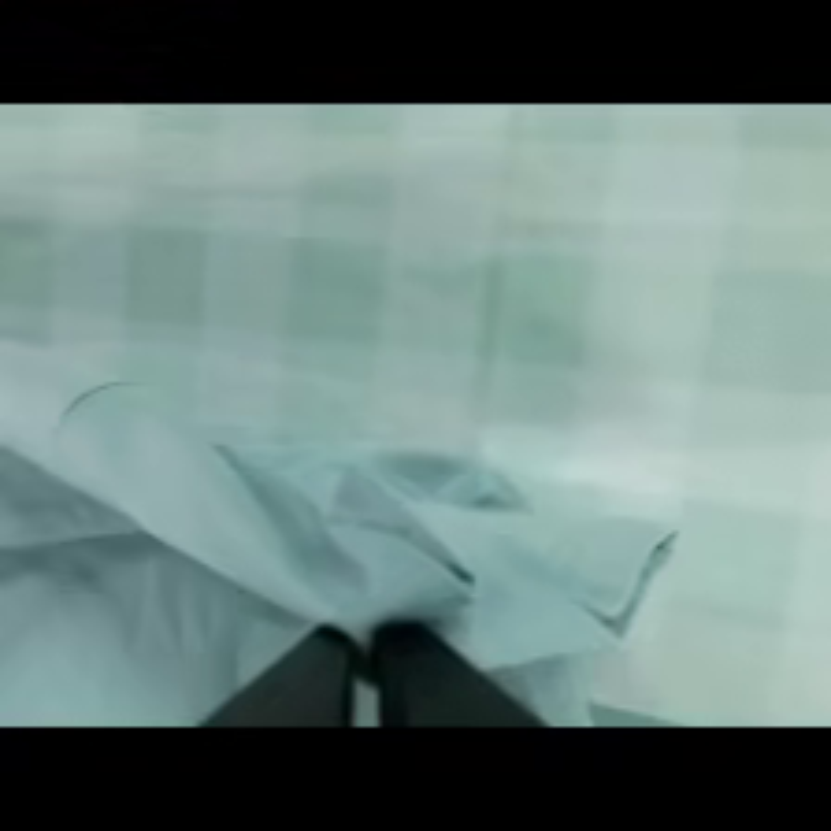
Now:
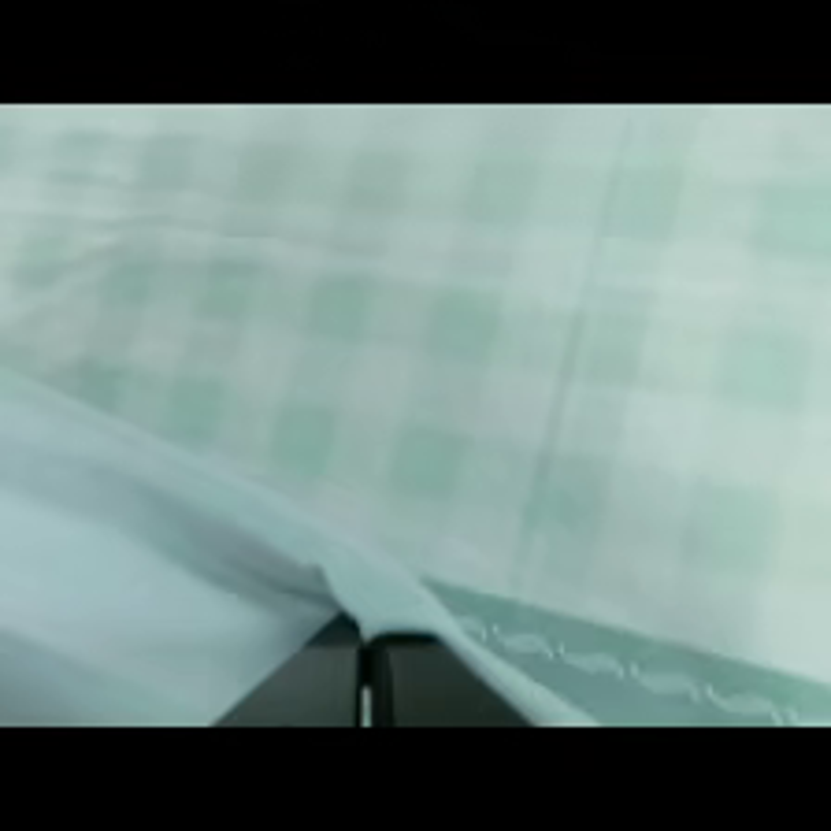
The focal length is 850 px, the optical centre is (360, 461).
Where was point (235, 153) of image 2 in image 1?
out of view
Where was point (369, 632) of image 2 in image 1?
on the gripper
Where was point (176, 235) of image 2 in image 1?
out of view
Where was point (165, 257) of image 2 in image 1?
out of view
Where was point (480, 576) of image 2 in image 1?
hidden
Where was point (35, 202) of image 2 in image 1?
out of view
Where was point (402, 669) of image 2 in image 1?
on the gripper
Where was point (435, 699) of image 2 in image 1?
on the gripper
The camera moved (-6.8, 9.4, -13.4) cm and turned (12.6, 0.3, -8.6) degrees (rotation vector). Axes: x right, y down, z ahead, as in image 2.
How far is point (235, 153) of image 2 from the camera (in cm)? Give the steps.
Same point in image 1: out of view, so can't triangulate
Estimated depth ≈ 55.2 cm
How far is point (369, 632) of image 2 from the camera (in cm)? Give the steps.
Same point in image 1: it moves with the camera, so can't triangulate
Estimated depth ≈ 18.0 cm
